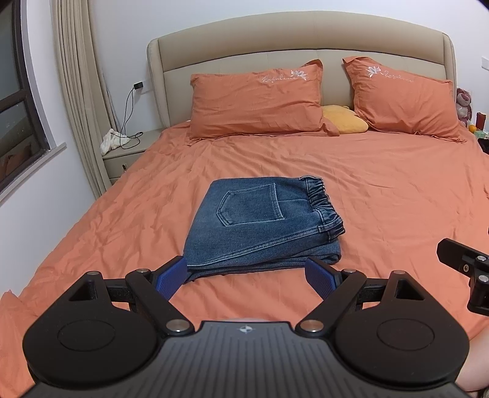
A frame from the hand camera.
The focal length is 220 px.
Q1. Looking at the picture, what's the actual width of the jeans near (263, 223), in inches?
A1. 11.5 inches

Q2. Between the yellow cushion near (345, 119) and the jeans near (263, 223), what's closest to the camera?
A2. The jeans

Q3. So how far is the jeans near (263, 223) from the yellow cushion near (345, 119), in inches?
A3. 29.6 inches

